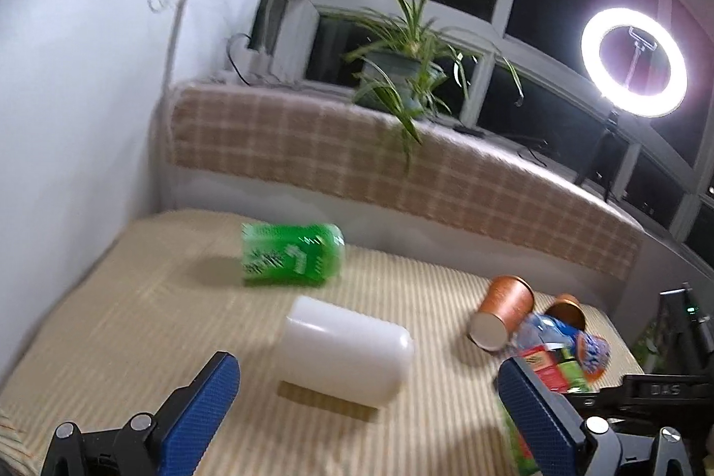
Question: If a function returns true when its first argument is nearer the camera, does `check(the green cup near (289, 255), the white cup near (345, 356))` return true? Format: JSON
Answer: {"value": "no"}

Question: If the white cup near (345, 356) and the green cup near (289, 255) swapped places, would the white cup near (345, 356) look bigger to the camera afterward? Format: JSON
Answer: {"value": "no"}

